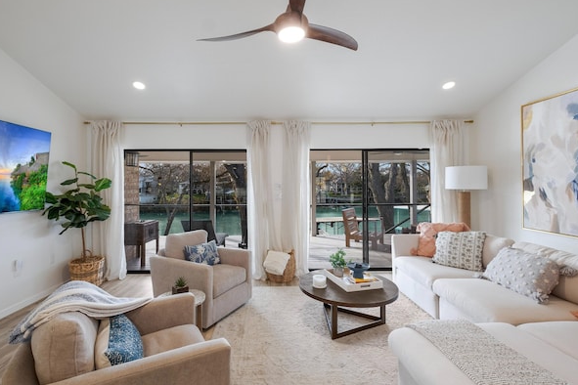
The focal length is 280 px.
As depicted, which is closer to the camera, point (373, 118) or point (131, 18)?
point (131, 18)

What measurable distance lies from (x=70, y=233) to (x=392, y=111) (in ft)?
17.1

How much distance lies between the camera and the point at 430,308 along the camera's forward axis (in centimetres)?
299

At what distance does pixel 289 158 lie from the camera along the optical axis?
4.40 meters

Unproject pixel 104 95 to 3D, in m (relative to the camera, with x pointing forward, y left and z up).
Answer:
(3.72, 2.53, 1.33)

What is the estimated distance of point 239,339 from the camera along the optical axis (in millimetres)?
2607

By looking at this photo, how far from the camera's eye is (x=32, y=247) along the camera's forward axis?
3416 millimetres

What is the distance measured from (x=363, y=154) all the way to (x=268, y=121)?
167cm

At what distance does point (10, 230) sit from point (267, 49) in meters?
3.57

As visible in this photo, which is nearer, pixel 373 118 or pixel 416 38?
pixel 416 38

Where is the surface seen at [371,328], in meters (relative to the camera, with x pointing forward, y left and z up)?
(2.77, -0.81, -1.34)

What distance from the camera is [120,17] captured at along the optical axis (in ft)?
8.35

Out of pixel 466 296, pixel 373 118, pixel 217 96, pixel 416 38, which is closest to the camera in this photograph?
pixel 466 296

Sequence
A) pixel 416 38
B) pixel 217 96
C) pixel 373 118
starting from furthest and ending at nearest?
1. pixel 373 118
2. pixel 217 96
3. pixel 416 38

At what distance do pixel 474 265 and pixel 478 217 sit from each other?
165 cm

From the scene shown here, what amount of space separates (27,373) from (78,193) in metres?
3.14

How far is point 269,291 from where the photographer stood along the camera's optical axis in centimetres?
380

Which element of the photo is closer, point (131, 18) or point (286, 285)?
point (131, 18)

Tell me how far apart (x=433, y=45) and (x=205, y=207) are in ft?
12.7

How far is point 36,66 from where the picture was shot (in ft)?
10.5

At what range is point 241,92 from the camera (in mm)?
3749

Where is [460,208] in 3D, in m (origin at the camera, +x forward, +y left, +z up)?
(4.33, -2.63, -0.25)

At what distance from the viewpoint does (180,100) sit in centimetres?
388
